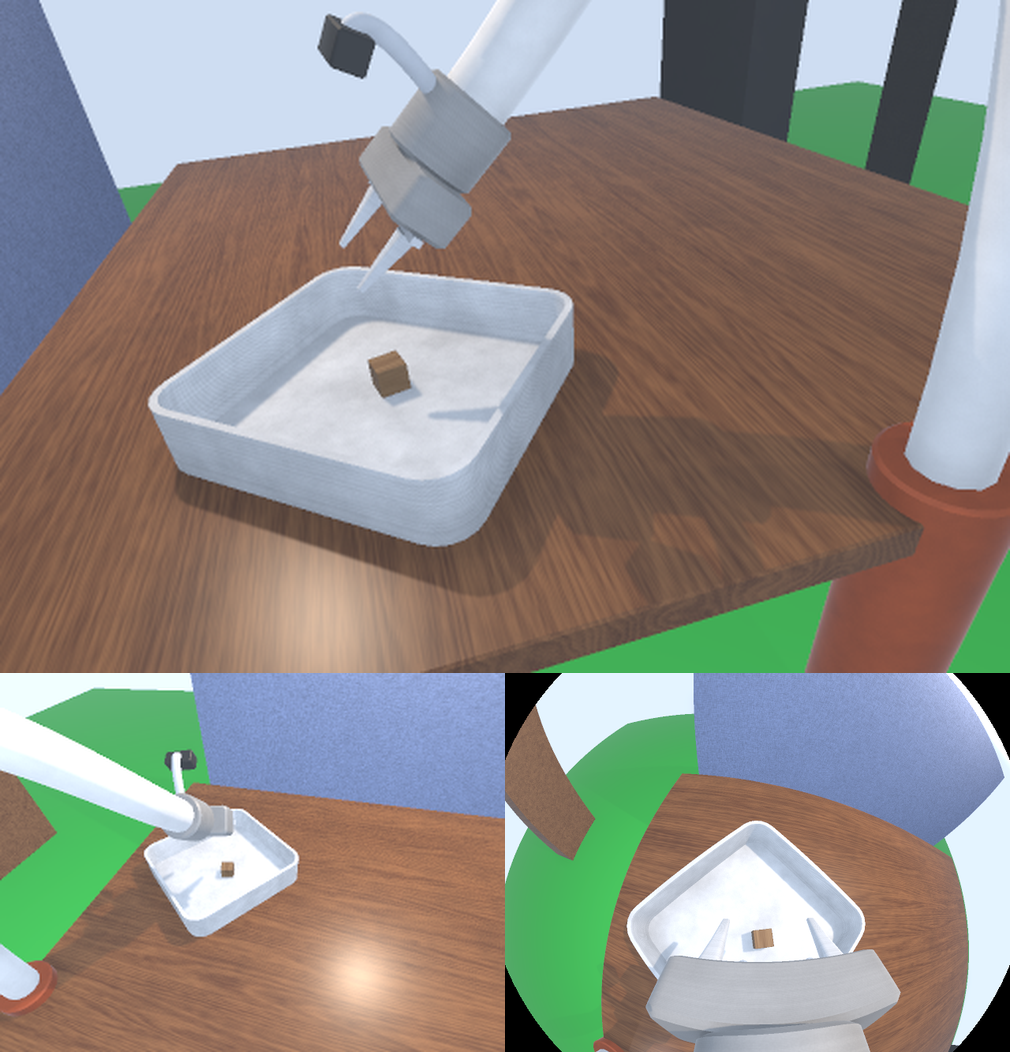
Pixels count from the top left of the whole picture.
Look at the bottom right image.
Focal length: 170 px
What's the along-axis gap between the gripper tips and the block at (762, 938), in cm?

6.2 centimeters along the approach axis.

